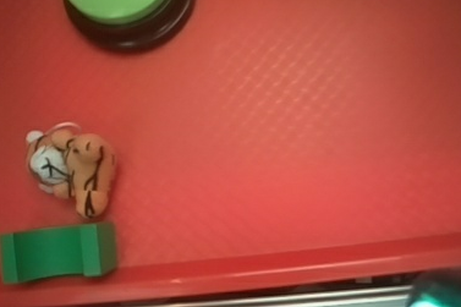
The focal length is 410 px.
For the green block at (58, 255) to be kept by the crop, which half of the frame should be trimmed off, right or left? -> Right.
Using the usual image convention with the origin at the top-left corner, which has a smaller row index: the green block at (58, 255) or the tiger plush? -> The tiger plush.
